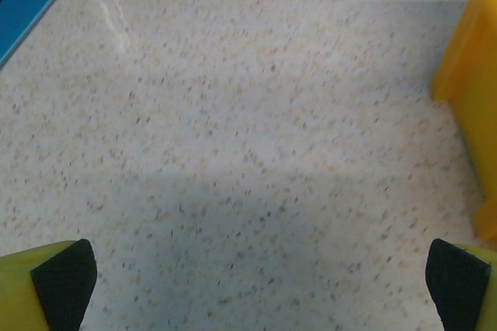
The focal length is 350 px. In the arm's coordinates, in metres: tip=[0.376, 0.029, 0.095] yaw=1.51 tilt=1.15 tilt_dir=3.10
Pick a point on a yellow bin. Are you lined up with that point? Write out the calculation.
Yellow bin: at (491, 71)
Spot straight below the gripper: (271, 323)
Gap right in the image ~ 0.110 m
Gap up in the image ~ 0.099 m
Image right, in the arm's axes = (cos(yaw), sin(yaw)) = (cos(1.51), sin(1.51)) = (0.061, 0.998)
Image up, in the arm's axes = (-sin(yaw), cos(yaw)) = (-0.998, 0.061)
Move = gap right * image right + gap up * image up = 0.110 * (0.061, 0.998) + 0.099 * (-0.998, 0.061) = (-0.092, 0.116) m
New position = tip + move = (0.376, 0.029) + (-0.092, 0.116) = (0.284, 0.145) m
Distance to move = sqrt((-0.092)**2 + 0.116**2) = 0.148 m
Lined up (within 0.02 m)? 0.148 >= 0.02, so no
